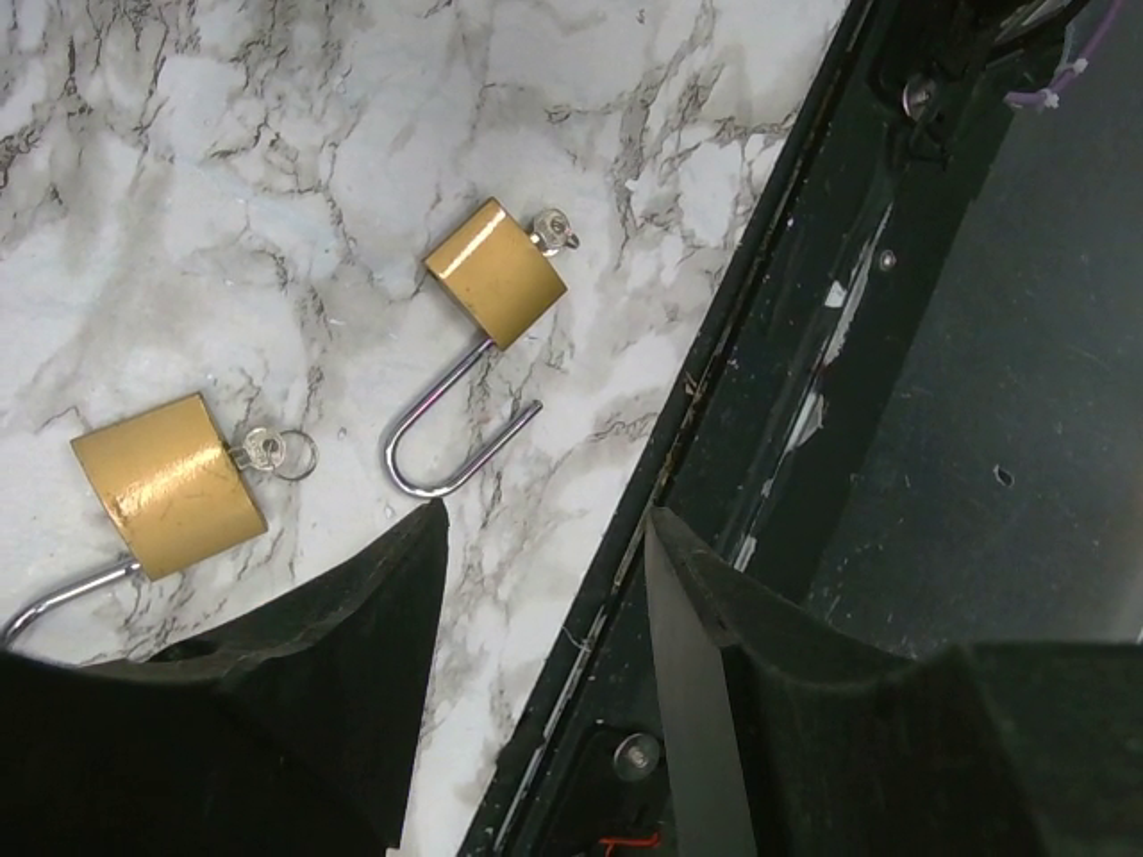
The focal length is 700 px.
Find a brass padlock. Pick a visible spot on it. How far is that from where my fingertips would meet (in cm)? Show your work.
Where the fingertips would meet: pixel (546, 525), depth ≈ 14.9 cm
Brass padlock: pixel (161, 468), depth ≈ 28.2 cm
Ahead = object depth − fingertip depth = 28.2 − 14.9 = 13.3 cm
Right of the fingertips ≈ -16.2 cm
Down from the fingertips ≈ -0.6 cm
Straight-line distance = √(ahead² + right² + down²) = √(13.3² + (-16.2)² + (-0.6)²) = 21.0 cm
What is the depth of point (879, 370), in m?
0.448
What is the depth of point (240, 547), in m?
0.316
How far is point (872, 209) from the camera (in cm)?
42.7
